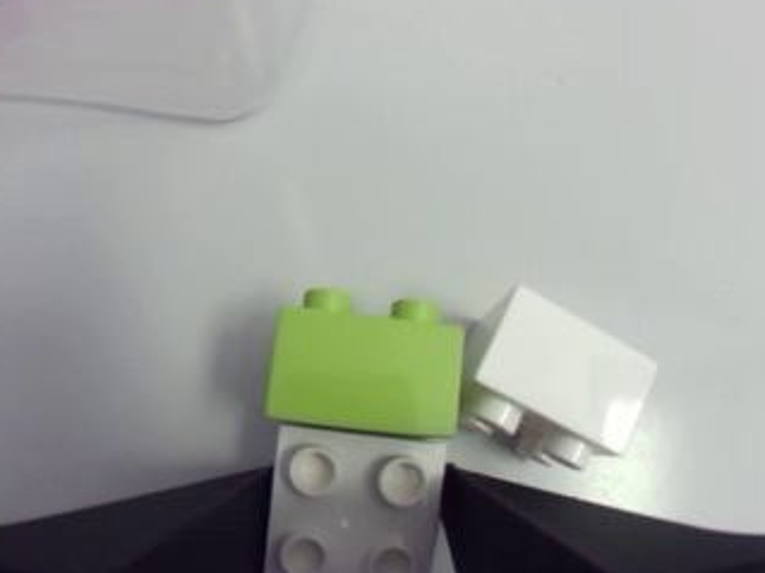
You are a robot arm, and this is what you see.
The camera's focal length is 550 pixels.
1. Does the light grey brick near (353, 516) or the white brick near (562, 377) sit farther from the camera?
The light grey brick is further away.
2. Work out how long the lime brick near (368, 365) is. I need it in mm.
Estimated 31 mm.
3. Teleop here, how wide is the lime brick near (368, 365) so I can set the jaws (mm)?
19 mm
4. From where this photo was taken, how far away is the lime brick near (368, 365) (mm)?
I'd estimate 89 mm.
